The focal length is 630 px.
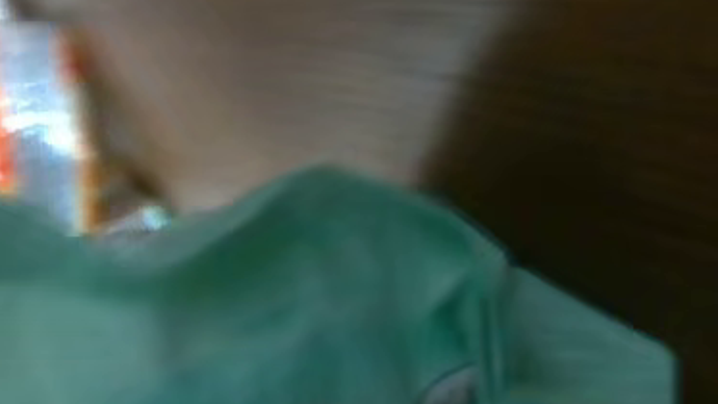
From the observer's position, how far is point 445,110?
64 millimetres

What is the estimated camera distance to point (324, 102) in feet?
0.278

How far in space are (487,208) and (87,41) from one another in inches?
6.24

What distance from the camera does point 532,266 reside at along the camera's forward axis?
0.068 metres

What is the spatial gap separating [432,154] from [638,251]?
0.082ft

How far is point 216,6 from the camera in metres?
0.097

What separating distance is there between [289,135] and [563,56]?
59mm

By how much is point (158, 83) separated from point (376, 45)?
92 millimetres

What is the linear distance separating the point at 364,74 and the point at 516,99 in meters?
0.023

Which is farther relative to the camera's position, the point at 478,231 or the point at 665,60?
the point at 478,231

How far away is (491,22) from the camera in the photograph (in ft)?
0.173

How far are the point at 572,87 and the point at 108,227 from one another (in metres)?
0.207

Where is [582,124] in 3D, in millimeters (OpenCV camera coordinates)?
(18, -6, 51)

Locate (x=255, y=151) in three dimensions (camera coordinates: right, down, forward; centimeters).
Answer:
(-2.0, -0.9, 11.8)

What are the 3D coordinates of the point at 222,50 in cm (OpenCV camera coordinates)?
(-2.3, -2.5, 10.4)

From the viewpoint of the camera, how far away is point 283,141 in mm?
104

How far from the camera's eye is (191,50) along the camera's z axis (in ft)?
0.383

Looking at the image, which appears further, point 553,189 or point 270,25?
point 270,25

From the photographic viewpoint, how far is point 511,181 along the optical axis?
6.2cm

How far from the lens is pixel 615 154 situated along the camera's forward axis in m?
0.050

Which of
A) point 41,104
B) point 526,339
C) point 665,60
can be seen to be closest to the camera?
point 665,60

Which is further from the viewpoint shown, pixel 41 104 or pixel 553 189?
pixel 41 104

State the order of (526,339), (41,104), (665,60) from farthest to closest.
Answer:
(41,104)
(526,339)
(665,60)
